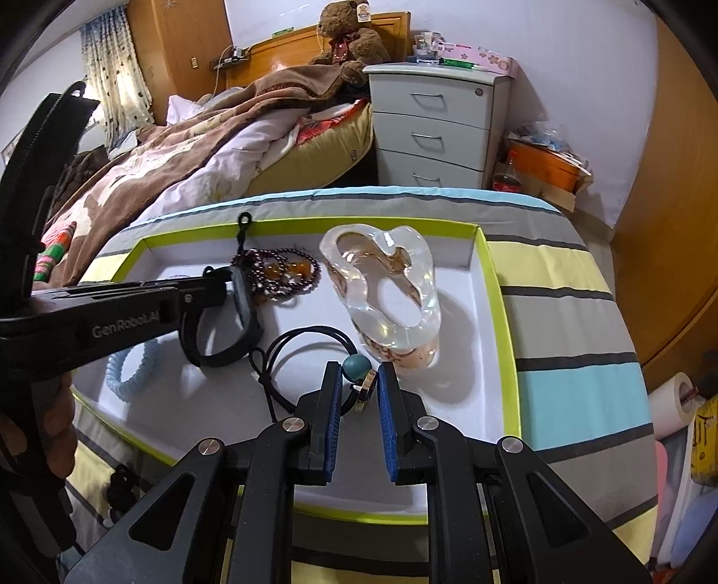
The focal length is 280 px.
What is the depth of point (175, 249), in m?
0.200
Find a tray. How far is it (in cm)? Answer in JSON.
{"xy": [470, 386], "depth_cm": 12.6}
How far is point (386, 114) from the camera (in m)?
0.741
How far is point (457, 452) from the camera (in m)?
0.062
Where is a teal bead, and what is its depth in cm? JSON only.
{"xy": [355, 368], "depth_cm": 12.0}
